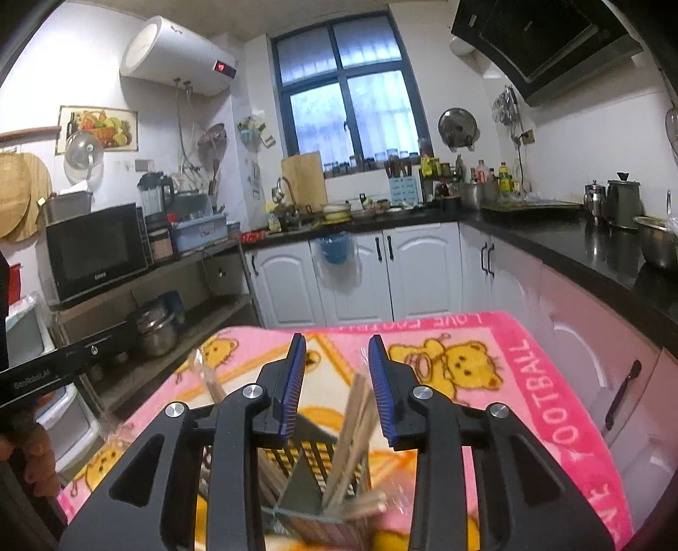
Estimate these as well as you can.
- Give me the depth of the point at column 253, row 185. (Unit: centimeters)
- Roughly 186.5 cm
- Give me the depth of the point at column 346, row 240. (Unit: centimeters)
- Roughly 134.2 cm
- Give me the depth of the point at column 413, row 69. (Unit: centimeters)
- Roughly 145.6 cm
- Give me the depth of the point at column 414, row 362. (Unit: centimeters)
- Roughly 45.3 cm
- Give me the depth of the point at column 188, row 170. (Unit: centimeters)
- Roughly 149.2 cm
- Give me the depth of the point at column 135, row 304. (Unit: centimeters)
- Roughly 108.3 cm
